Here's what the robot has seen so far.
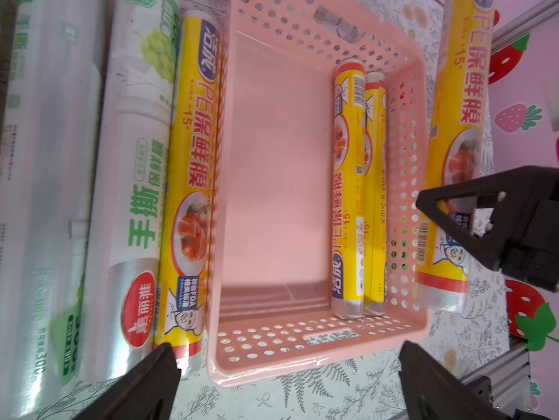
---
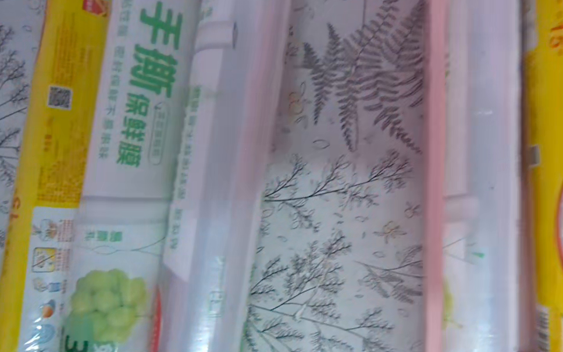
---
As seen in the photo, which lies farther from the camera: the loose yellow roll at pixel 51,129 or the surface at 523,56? The loose yellow roll at pixel 51,129
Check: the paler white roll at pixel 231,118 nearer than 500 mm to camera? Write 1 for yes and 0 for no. 1
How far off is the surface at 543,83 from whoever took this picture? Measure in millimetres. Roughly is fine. Approx. 185 mm
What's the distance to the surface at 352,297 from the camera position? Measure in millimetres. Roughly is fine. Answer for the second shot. Approx. 238 mm
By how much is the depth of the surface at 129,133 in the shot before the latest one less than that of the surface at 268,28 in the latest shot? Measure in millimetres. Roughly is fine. 35 mm
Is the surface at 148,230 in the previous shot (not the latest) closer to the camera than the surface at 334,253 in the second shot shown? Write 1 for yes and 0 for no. 1
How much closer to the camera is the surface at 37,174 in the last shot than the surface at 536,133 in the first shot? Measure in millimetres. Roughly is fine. 270 mm
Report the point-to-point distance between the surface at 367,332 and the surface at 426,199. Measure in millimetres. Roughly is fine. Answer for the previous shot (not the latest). Approx. 140 mm
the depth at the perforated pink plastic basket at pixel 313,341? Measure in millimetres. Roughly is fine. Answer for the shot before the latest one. Approx. 211 mm
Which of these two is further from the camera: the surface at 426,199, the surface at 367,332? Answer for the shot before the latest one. The surface at 367,332
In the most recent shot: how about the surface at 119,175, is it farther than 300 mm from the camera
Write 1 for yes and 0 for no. 0
